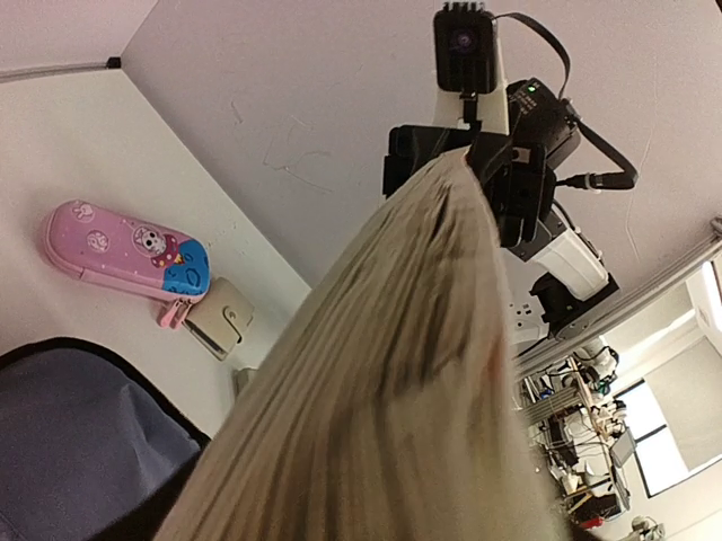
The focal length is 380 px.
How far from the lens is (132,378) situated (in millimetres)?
253

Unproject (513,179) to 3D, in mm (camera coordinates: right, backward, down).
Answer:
(100, -220, -52)

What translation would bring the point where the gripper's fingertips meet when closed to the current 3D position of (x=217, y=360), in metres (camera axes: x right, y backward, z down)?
(-0.175, -0.375, 0.074)

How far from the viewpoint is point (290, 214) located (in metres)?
0.712

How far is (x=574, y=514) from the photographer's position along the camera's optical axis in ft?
10.139

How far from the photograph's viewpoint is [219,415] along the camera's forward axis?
42.3 centimetres

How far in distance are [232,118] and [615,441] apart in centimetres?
289.3

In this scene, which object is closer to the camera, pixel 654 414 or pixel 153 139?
pixel 153 139

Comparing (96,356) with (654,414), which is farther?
(654,414)

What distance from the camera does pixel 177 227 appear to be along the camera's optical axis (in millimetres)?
541

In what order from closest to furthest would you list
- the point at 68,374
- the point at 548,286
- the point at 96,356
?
the point at 68,374, the point at 96,356, the point at 548,286

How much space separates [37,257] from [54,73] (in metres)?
0.389

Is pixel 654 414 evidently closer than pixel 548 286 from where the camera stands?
No

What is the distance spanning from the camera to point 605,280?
42.5 cm

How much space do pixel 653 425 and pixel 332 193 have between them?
17.534 ft

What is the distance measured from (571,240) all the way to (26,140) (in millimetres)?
700

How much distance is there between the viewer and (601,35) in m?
0.450

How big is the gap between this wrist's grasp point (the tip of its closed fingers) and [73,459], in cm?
23.1

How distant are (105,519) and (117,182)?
0.455 m

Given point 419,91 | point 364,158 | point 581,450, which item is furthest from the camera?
point 581,450

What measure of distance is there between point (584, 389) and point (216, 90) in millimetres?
3128

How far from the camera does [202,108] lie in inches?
25.75

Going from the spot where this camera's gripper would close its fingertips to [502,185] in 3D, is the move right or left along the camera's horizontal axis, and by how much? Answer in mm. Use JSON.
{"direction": "right", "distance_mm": 87}

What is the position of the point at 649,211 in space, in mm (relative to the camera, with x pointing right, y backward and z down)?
(545, -554, -95)

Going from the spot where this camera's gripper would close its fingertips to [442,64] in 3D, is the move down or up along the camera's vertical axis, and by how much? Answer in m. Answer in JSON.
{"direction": "up", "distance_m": 0.169}

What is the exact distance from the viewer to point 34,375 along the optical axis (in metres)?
0.201

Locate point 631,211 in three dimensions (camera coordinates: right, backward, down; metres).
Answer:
(0.505, -0.564, -0.094)
